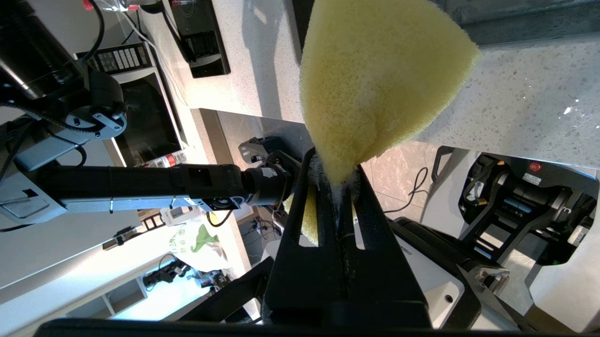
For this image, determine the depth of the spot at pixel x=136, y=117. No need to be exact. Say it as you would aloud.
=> one hundred twenty-seven centimetres
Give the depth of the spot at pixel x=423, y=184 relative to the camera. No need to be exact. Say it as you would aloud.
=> one hundred nineteen centimetres
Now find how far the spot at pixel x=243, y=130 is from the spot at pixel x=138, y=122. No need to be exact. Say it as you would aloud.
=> one hundred seventy-four centimetres
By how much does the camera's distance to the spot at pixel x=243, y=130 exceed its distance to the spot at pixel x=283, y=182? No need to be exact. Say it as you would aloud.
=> two hundred thirty-two centimetres
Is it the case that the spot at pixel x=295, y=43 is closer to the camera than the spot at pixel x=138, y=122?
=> yep
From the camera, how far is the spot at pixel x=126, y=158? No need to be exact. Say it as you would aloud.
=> one hundred thirty centimetres
